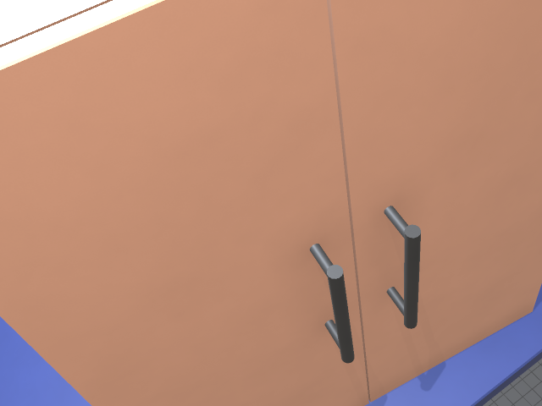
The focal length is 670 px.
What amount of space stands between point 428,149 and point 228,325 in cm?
18.9

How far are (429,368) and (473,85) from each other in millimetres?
423

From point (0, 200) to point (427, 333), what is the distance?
0.476 m

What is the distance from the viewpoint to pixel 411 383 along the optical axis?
2.441 ft

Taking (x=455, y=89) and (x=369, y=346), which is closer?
(x=455, y=89)

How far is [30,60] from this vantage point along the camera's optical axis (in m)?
0.269

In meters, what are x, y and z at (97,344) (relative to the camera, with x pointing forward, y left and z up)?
(0.427, 0.111, -0.091)

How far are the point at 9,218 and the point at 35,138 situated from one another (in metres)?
0.049

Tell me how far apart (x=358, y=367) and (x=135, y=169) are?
0.392m

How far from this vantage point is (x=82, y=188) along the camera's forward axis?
0.329 metres

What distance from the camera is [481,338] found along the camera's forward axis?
75.5 cm

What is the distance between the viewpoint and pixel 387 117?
0.399m

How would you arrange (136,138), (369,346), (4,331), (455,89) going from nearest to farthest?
(136,138) → (455,89) → (369,346) → (4,331)

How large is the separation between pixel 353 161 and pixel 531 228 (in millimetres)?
272

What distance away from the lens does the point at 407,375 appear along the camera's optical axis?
730 millimetres

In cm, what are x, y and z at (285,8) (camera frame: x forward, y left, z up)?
(30.9, -0.7, 9.1)

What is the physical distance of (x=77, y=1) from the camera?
0.286 meters

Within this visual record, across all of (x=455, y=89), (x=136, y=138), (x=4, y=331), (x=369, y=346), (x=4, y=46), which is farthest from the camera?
(x=4, y=331)

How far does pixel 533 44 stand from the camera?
0.415 m

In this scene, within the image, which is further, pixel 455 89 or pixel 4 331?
pixel 4 331

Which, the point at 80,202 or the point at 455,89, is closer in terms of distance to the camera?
the point at 80,202

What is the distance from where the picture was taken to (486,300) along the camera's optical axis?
0.681m

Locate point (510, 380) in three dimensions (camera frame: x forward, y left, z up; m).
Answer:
(0.744, -0.267, -0.198)
